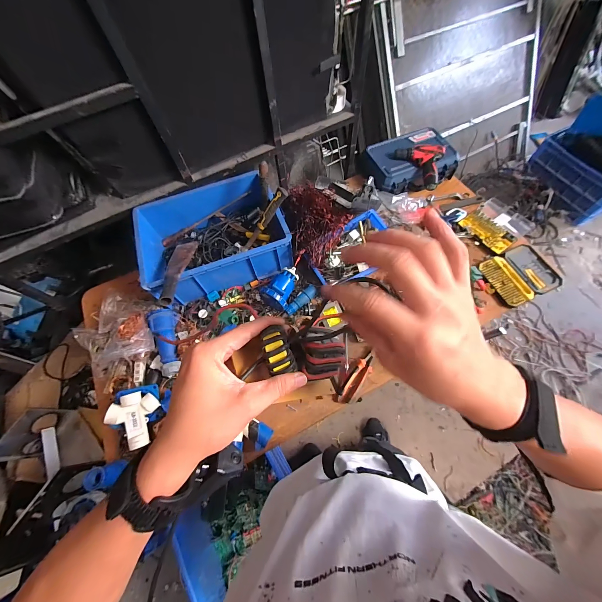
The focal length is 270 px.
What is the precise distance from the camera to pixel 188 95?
863 millimetres

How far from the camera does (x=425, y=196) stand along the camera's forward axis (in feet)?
3.593

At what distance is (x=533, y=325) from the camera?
67.32 inches

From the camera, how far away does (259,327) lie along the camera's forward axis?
0.252 meters

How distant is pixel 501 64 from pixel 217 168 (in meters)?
2.262

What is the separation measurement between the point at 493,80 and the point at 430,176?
160.2 cm

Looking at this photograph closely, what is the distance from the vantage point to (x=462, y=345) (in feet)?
0.595

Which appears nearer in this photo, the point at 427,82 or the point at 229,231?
the point at 229,231

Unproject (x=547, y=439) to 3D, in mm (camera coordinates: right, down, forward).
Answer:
(181, 101, 199)

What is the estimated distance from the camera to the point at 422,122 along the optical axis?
178.7 cm

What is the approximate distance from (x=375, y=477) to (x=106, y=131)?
1.105m

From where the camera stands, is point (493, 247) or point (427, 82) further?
point (427, 82)

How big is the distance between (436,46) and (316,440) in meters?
2.418

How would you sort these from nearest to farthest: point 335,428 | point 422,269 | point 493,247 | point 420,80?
point 422,269
point 493,247
point 335,428
point 420,80

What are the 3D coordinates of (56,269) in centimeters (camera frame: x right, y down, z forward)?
(-135.3, -17.8, 148.0)

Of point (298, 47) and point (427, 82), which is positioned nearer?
point (298, 47)

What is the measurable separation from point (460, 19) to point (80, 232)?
8.024ft

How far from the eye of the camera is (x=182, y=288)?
92.3 cm

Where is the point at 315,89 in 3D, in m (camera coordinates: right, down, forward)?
(0.056, -0.798, 0.996)

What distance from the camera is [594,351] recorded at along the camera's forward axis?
161.6 cm

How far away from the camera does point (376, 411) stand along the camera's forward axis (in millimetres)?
1447

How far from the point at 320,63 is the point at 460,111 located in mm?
1491

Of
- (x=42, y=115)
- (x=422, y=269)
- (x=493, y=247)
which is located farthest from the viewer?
(x=493, y=247)
